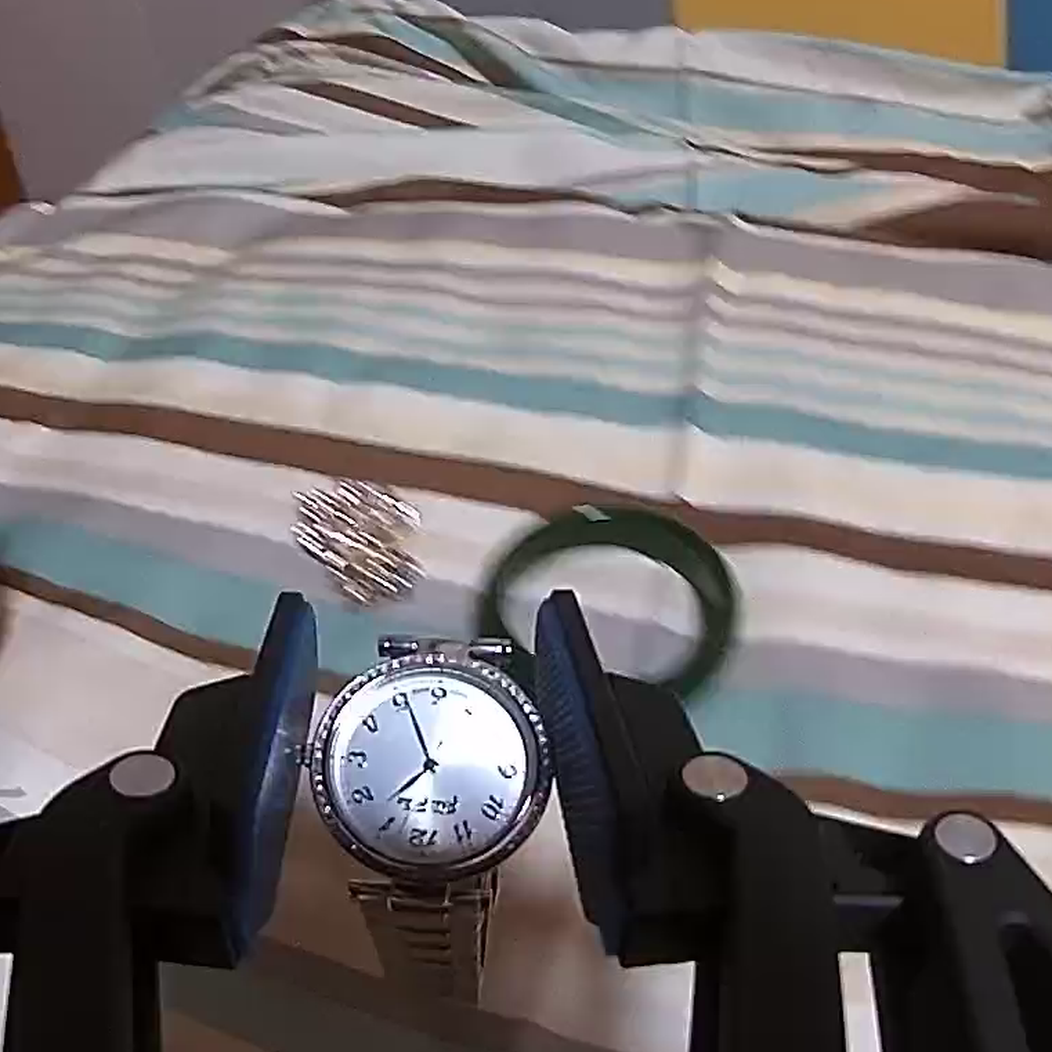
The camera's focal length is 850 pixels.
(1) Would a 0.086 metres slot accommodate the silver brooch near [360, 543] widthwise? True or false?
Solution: True
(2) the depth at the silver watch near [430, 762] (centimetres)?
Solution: About 9.9 centimetres
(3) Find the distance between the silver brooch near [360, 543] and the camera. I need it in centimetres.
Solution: About 25.8 centimetres
